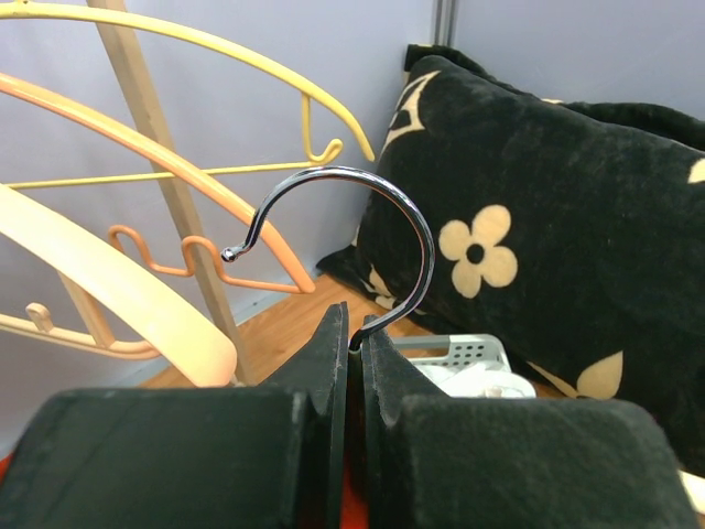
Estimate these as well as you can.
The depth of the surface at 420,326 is 68 cm.
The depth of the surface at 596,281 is 43 cm.
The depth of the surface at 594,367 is 45 cm.
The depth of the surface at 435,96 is 59 cm.
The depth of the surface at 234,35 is 50 cm.
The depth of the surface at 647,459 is 3 cm.
